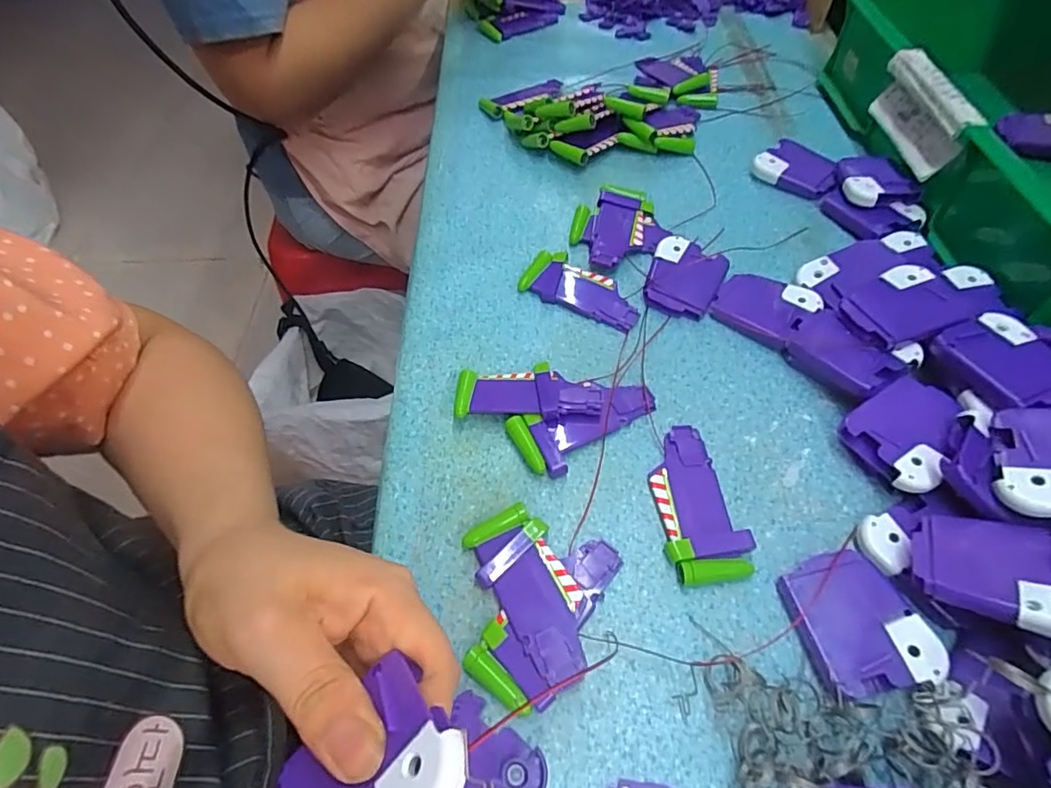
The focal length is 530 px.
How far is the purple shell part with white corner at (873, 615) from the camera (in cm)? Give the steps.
Edges: (827, 553), (895, 688)
Real size ≈ 7.2 cm
Size in the image = √((895 - 827)² + (688 - 553)²) = 151 px
Distance = focal length × real size / size in the image = 530 × 7.2 / 151 = 25.3 cm
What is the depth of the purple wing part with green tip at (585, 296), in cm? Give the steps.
Edges: (525, 269), (638, 315)
Real size ≈ 8.9 cm
Size in the image = √((638 - 525)² + (315 - 269)²) = 122 px
Distance = focal length × real size / size in the image = 530 × 8.9 / 122 = 38.7 cm
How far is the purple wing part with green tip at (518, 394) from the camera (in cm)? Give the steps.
Edges: (455, 394), (598, 393)
Real size ≈ 9.0 cm
Size in the image = √((598 - 455)² + (394 - 393)²) = 143 px
Distance = focal length × real size / size in the image = 530 × 9.0 / 143 = 33.4 cm
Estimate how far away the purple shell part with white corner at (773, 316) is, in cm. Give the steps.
Edges: (722, 283), (801, 323)
Real size ≈ 6.1 cm
Size in the image = √((801 - 722)² + (323 - 283)²) = 89 px
Distance = focal length × real size / size in the image = 530 × 6.1 / 89 = 36.3 cm
